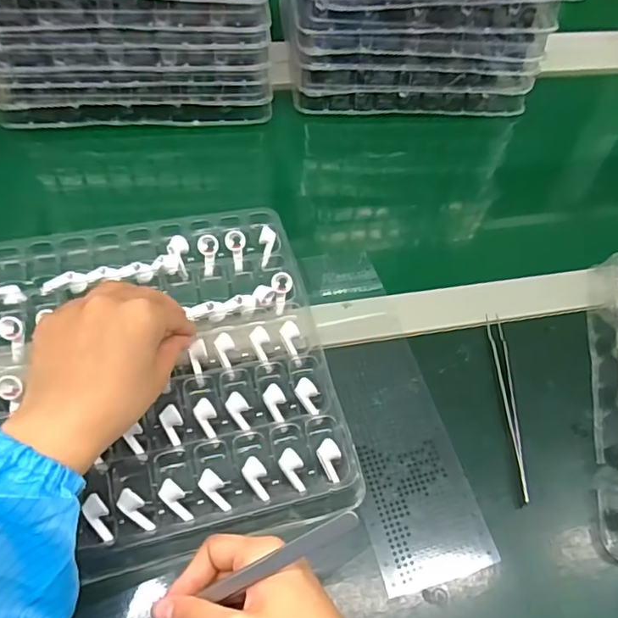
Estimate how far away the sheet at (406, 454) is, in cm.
42.0
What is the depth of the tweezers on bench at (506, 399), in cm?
42.2
